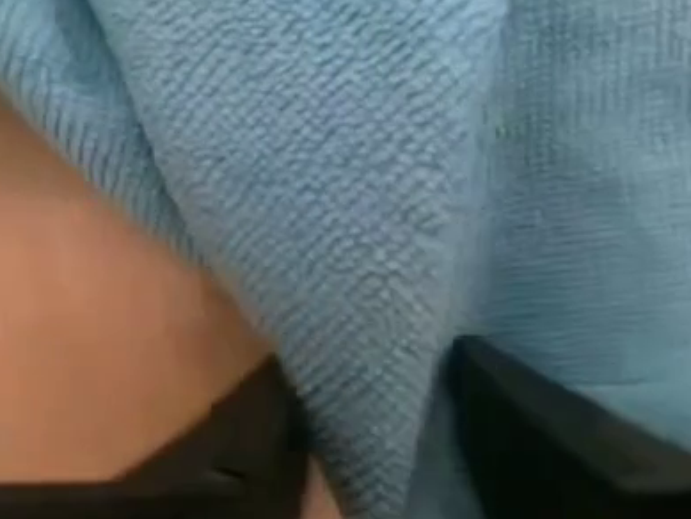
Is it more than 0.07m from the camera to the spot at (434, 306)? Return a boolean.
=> True
